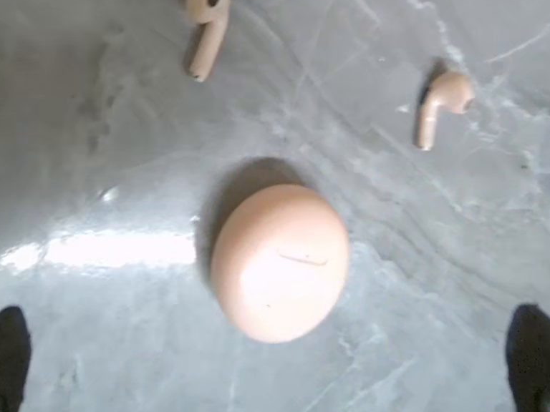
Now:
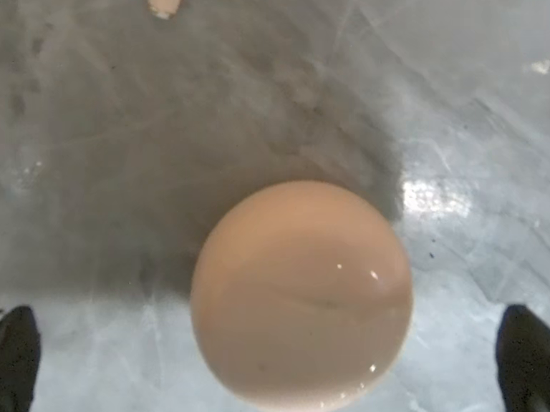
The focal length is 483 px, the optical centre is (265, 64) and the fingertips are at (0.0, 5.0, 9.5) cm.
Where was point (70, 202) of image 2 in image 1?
[124, 213]
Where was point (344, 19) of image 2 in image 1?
[301, 81]
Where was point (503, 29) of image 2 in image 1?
[384, 86]
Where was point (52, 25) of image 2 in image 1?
[122, 86]
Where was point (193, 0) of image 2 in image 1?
[214, 70]
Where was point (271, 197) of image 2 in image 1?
[265, 195]
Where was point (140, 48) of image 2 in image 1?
[178, 102]
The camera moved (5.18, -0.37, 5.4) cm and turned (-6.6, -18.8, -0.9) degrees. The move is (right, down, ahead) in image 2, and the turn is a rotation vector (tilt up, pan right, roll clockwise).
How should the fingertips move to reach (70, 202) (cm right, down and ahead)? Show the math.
In image 1: (124, 213)
Lens distortion: small
Without the rotation = (124, 213) rotated by (6.6, 18.8, 0.9) degrees = (286, 148)
Parallax in x = 286 − 70 = 216 px
Pixels from centre = 286 − 265 = 21 px
Depth = (focal length × move right − pixels from centre × move ahead) / parallax = (483 × 5.18 − 21 × 5.4) / 216 = (2501.94 − 113.4) / 216 = 2388.54 / 216 = 11.1 cm
Right of the camera ≈ -4.5 cm
Down from the camera ≈ 3.0 cm
From the fingertips = (right, down, depth) − fingertips = (-4.5, 3.0, 11.1) − (0.0, 5.0, 9.5) = (-4.5, -2.0, 1.6) cm
Between the fingers? no
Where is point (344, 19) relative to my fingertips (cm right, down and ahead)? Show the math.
In image 1: (301, 81)
Lens distortion: small
Without the rotation = (301, 81) rotated by (6.6, 18.8, 0.9) degrees = (471, 26)
Parallax in x = 471 − 344 = 127 px
Pixels from centre = 471 − 265 = 206 px
Depth = (focal length × move right − pixels from centre × move ahead) / parallax = (483 × 5.18 − 206 × 5.4) / 127 = (2501.94 − 1112.4) / 127 = 1389.54 / 127 = 10.9 cm
Right of the camera = (x − centre x) × depth / focal length = (344 − 265) × 10.9 / 483 = 1.8 cm
Down from the camera = (y − centre y) × depth / focal length = (19 − 64) × 10.9 / 483 = -1.0 cm
From the fingertips = (right, down, depth) − fingertips = (1.8, -1.0, 10.9) − (0.0, 5.0, 9.5) = (1.8, -6.0, 1.4) cm
Between the fingers? no
